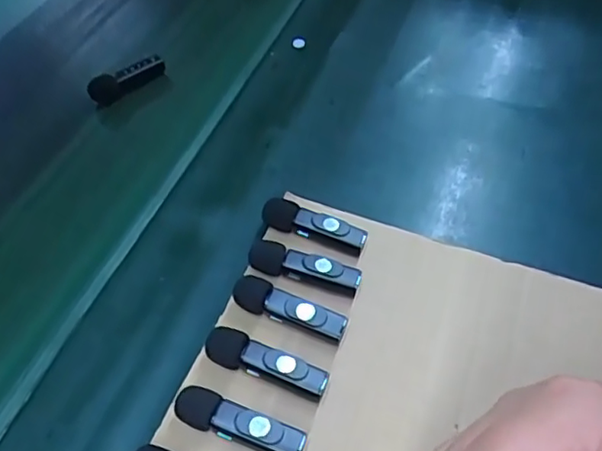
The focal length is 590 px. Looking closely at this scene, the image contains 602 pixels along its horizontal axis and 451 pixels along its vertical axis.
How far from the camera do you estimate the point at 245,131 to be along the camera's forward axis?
1.436ft

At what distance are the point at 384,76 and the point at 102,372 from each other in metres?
0.31

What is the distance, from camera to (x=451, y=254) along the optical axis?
365 millimetres

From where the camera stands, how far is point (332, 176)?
0.40 m

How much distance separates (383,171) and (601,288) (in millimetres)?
155

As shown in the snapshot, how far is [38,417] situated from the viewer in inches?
12.09

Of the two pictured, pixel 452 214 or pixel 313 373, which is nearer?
pixel 313 373

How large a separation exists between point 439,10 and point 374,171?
239 millimetres

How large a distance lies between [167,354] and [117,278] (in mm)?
69

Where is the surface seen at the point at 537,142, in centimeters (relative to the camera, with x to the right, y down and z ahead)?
(17.4, -6.2, 43.6)

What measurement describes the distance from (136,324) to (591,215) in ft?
0.96

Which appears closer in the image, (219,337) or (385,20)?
(219,337)

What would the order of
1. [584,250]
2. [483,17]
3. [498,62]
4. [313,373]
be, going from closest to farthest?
[313,373], [584,250], [498,62], [483,17]

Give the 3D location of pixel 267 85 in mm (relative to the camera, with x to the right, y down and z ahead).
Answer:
(-27, -112, 474)

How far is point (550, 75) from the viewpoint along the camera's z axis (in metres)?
0.48

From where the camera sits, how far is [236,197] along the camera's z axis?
1.305 ft

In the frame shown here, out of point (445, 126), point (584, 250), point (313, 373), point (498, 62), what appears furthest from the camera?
point (498, 62)

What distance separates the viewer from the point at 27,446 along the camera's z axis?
297 mm

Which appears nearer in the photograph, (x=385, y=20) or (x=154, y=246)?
(x=154, y=246)

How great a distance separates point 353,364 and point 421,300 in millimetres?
58

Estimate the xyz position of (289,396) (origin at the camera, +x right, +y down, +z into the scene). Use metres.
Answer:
(-0.006, 0.087, 0.303)

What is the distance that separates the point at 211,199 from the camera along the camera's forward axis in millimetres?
397

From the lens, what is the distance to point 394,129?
1.443ft
